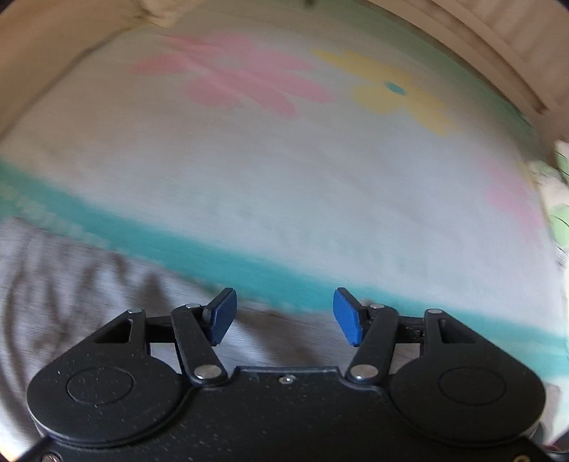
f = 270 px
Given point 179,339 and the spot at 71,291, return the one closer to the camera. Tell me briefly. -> Point 179,339, by the look of it.
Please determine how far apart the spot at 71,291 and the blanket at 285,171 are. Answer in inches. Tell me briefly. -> Roughly 7.7 in.
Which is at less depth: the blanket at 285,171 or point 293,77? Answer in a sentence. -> The closer one is the blanket at 285,171.
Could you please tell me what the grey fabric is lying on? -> The grey fabric is lying on a pale sheet printed with flowers.
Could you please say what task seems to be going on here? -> The gripper seems to be handling a piece of grey cloth, perhaps to straighten or fold it.
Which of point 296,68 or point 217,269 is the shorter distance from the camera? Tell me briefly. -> Point 217,269, by the look of it.
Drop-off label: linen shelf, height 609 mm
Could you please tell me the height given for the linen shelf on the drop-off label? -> The label gives the linen shelf height as 609 mm.
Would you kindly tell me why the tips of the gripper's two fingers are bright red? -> The tips of the gripper's fingers are actually blue, not red.
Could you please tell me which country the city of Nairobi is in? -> Nairobi is in Kenya.
